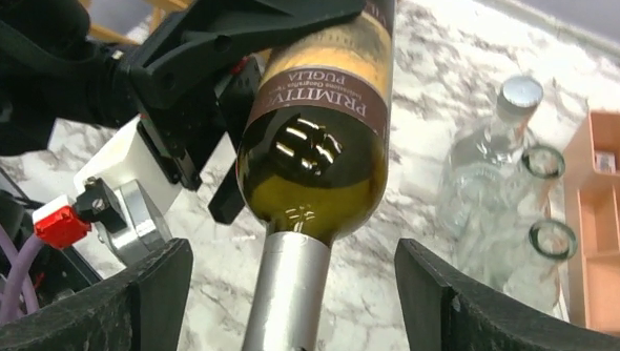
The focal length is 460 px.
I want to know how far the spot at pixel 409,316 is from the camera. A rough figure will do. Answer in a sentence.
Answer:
It's about 0.13 metres away.
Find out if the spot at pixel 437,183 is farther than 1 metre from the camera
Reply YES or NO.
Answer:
NO
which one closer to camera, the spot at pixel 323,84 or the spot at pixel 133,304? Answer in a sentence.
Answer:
I'd say the spot at pixel 133,304.
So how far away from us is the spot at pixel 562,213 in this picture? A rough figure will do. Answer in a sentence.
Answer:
I'd say 0.56 metres.
